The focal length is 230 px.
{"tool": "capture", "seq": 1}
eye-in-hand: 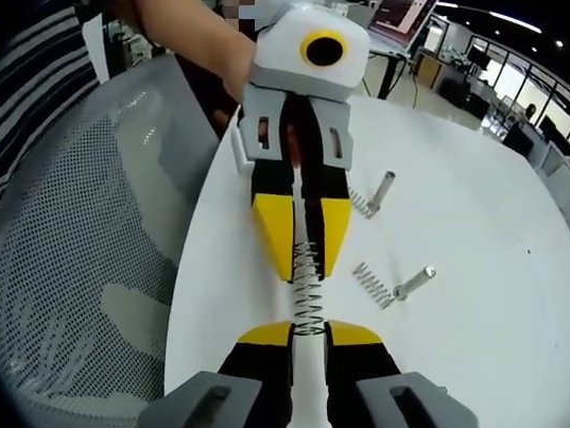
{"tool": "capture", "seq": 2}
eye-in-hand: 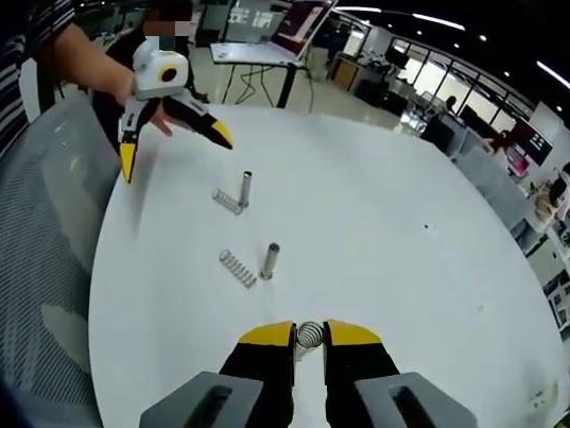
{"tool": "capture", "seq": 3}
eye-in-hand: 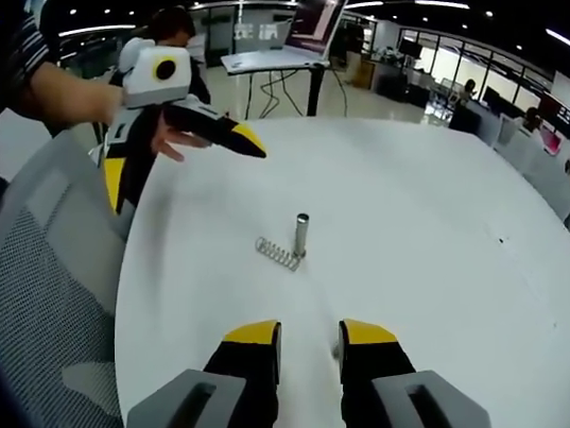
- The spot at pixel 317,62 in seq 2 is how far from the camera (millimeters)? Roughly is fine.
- 4249 millimetres.
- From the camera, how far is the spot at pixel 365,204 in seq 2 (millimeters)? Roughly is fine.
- 410 millimetres.
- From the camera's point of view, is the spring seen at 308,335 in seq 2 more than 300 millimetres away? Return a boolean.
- False
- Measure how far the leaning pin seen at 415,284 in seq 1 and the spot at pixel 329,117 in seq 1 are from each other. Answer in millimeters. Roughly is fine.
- 160 millimetres.
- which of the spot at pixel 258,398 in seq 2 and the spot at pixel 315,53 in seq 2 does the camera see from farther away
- The spot at pixel 315,53 in seq 2.
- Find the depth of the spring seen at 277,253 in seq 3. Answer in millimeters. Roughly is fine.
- 247 millimetres.
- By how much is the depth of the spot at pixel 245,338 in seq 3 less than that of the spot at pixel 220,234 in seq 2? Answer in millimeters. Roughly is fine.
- 202 millimetres.
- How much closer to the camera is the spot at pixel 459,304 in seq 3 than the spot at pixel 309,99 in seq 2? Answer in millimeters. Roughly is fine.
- 3168 millimetres.
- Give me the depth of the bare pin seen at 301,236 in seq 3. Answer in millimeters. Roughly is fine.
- 220 millimetres.
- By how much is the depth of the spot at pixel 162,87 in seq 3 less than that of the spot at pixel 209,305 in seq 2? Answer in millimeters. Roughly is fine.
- 48 millimetres.
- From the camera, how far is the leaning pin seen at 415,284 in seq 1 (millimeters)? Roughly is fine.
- 172 millimetres.
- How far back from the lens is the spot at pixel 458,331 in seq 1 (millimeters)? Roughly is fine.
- 168 millimetres.
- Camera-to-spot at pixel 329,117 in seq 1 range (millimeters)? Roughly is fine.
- 149 millimetres.
